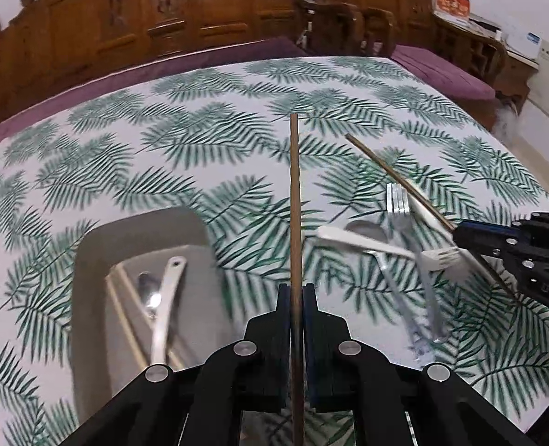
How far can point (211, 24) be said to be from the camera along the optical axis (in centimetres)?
99.7

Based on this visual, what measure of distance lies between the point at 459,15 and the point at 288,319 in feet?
6.480

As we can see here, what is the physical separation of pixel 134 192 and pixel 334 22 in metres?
0.845

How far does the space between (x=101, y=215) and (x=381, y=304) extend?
0.323 meters

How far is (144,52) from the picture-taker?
38.59 inches

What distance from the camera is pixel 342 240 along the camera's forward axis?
0.799 feet

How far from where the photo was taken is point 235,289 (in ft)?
0.802

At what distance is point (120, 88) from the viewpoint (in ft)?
2.751

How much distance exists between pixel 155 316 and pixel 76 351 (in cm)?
8.0

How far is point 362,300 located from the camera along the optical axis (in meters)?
0.234

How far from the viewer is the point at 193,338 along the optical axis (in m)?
0.213

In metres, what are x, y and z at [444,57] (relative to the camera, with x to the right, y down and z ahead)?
(0.905, -0.912, 1.152)

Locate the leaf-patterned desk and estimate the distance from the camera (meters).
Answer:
(205, 129), 0.406 meters

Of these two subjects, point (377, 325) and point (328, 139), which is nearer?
point (377, 325)

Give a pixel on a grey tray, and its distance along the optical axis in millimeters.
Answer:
[89,259], 219 millimeters

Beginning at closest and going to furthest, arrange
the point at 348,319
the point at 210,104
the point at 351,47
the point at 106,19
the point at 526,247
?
the point at 526,247
the point at 348,319
the point at 210,104
the point at 351,47
the point at 106,19

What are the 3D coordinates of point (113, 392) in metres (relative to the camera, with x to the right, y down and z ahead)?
(-0.136, 0.138, 0.177)

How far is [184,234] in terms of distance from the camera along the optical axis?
9.94 inches

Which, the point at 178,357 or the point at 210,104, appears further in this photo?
the point at 210,104
